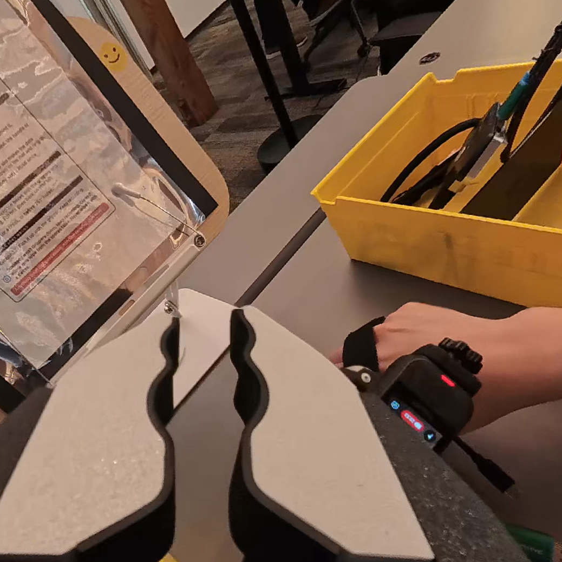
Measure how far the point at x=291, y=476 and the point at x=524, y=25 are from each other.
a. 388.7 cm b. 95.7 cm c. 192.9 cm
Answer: b.
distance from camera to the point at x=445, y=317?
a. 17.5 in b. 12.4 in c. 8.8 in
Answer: b.
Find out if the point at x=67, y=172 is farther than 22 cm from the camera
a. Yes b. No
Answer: a.
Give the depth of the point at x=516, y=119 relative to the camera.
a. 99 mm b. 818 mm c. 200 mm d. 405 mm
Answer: d.
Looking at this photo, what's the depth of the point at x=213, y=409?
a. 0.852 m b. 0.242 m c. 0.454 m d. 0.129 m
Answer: c.
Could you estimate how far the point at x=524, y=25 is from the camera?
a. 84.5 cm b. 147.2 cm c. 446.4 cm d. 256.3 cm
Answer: a.
